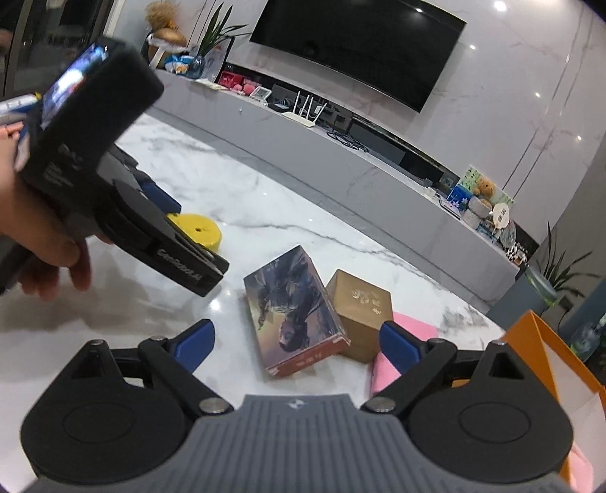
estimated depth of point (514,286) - 114 cm
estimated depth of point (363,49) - 129 cm
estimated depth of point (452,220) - 138 cm
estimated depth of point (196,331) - 11 cm
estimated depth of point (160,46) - 154 cm
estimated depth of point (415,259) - 147 cm
